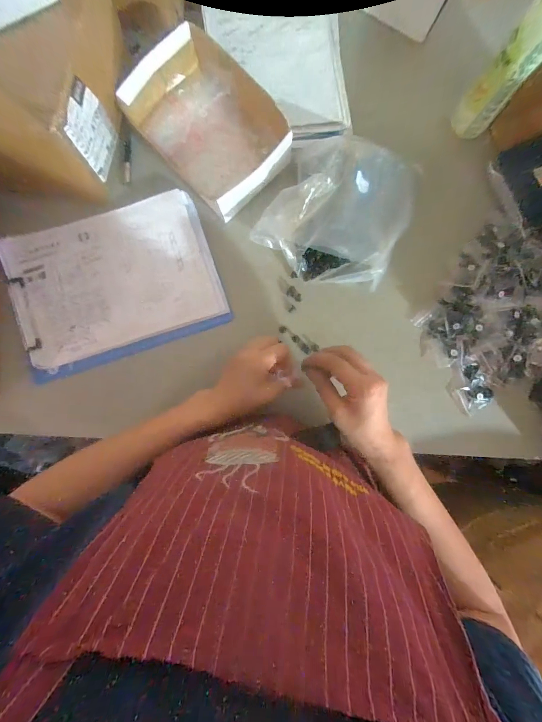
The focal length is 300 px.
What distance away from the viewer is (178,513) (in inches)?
8.30

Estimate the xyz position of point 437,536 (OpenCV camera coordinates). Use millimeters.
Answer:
(188, 198, 337)

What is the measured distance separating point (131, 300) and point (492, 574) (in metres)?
0.69

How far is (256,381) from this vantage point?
1.264 feet

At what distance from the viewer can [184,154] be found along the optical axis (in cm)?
48.0

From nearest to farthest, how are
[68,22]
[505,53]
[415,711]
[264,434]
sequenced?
[415,711], [264,434], [68,22], [505,53]

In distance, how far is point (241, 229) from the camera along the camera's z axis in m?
0.50

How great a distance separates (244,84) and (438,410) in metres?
0.59

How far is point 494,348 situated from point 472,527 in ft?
1.02

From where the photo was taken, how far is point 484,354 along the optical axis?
48.2 cm

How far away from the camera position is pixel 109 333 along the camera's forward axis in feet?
1.51

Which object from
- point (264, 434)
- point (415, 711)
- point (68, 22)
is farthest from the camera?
point (68, 22)

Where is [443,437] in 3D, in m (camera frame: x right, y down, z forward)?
(0.286, 0.128, 0.497)

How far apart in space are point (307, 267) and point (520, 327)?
0.35m

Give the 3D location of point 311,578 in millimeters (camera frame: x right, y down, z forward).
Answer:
(25, 135, 186)

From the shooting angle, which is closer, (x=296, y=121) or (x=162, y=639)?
(x=162, y=639)

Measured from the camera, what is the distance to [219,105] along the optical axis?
0.46m

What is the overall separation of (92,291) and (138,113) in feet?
0.94

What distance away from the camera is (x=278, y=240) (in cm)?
45.0

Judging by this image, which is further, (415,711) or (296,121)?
(296,121)

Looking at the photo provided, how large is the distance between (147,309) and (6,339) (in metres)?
0.22

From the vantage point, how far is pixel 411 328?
503mm

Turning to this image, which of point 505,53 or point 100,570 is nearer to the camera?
point 100,570
